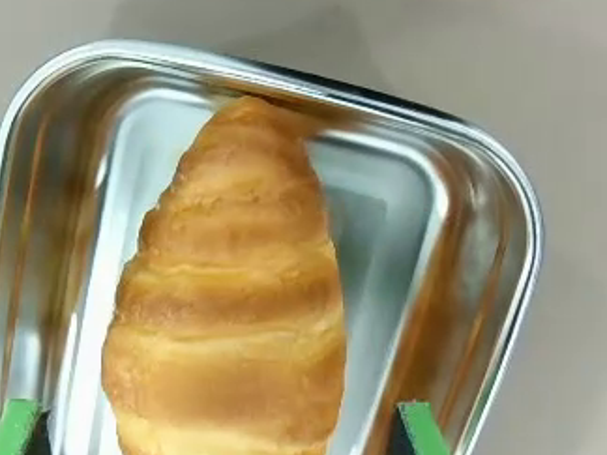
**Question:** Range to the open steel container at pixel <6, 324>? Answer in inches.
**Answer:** 6.5 in

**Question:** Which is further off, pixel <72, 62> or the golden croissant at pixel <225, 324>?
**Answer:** the golden croissant at pixel <225, 324>

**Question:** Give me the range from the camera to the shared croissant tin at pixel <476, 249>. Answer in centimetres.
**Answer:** 17.8 cm

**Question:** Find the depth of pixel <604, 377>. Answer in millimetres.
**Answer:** 217 mm

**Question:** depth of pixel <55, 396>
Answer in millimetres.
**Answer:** 210 mm

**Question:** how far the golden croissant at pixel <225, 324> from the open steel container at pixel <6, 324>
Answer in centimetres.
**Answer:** 5.9 cm

